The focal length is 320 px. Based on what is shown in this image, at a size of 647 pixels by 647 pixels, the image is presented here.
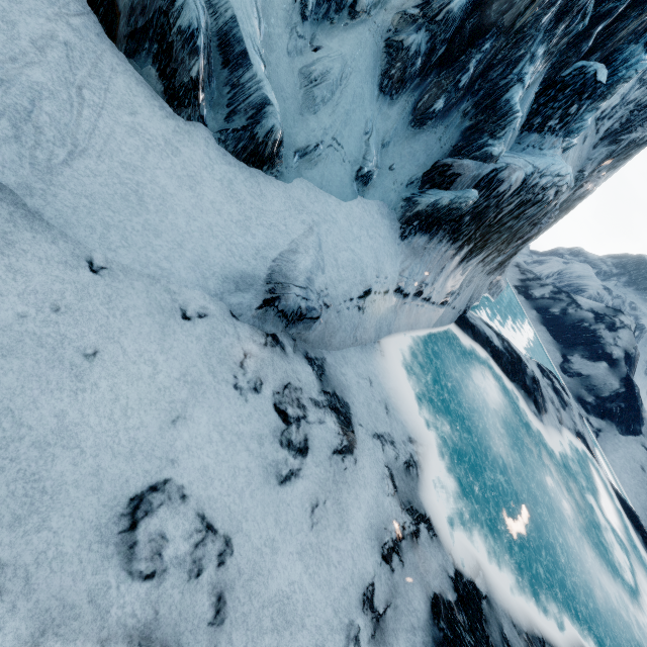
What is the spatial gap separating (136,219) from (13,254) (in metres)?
1.47

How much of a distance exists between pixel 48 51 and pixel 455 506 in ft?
37.5

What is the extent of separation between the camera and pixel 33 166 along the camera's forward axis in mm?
3932

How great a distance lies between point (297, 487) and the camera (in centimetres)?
463

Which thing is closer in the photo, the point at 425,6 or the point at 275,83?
the point at 275,83

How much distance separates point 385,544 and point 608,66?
48.0 feet

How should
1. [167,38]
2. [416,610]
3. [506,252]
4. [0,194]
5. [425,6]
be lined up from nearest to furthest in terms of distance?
[0,194], [167,38], [416,610], [425,6], [506,252]

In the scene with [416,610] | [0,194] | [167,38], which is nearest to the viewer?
[0,194]

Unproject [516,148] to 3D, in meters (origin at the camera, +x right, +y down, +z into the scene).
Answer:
(6.24, -5.68, 10.48)

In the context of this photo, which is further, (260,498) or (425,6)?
(425,6)

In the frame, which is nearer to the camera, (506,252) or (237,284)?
(237,284)

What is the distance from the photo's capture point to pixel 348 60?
697 centimetres

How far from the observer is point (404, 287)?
979 centimetres

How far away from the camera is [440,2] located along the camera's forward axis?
688cm

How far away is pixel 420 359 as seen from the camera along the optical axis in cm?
1082

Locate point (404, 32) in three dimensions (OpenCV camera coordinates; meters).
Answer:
(1.80, -6.42, 7.14)

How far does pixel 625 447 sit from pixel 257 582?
3313cm

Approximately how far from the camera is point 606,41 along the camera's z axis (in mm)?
9430

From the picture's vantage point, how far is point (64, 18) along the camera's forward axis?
433cm

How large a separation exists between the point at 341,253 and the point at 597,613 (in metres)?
15.0

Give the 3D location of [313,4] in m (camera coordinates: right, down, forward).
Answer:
(-0.19, -6.19, 6.28)

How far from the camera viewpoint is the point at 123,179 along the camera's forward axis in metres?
4.57

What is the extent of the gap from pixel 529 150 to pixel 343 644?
13332 mm
